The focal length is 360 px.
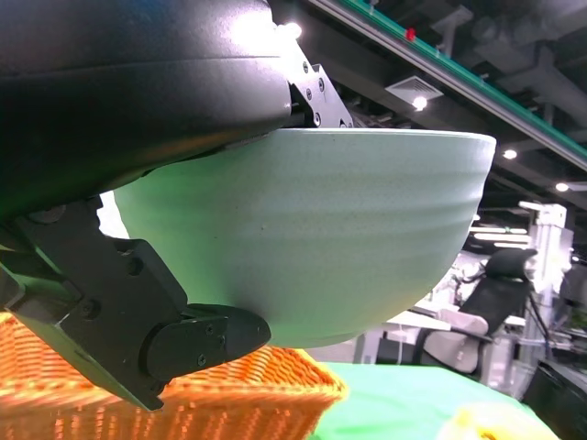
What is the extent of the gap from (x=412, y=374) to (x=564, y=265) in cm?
205.2

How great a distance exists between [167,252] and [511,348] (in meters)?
2.555

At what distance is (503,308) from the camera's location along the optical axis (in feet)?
5.953

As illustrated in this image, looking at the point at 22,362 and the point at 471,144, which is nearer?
the point at 471,144

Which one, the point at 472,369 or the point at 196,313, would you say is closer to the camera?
the point at 196,313

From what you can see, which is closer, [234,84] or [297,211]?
[234,84]

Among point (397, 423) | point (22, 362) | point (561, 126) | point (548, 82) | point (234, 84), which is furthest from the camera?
point (561, 126)

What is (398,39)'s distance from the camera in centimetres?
286.9

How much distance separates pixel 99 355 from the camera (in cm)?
6.3

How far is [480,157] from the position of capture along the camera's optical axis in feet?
0.353

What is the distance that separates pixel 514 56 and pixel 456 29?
1.737 feet

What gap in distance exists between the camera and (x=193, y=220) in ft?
0.305

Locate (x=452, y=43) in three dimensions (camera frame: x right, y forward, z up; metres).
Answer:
(1.308, 3.052, 1.518)

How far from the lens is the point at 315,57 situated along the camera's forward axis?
3297mm

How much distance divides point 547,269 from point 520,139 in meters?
2.405

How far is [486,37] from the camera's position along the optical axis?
2.807 meters

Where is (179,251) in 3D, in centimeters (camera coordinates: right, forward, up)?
(-3.4, 10.0, -0.9)

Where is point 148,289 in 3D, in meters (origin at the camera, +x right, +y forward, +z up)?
(-0.030, 0.070, -0.013)

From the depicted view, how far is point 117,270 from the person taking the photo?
0.064 m

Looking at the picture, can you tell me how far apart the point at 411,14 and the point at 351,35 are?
1.933 ft

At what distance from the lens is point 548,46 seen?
2.832 meters

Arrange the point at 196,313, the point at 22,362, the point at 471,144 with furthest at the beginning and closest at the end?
the point at 22,362 > the point at 471,144 > the point at 196,313

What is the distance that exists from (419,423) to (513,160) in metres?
4.592
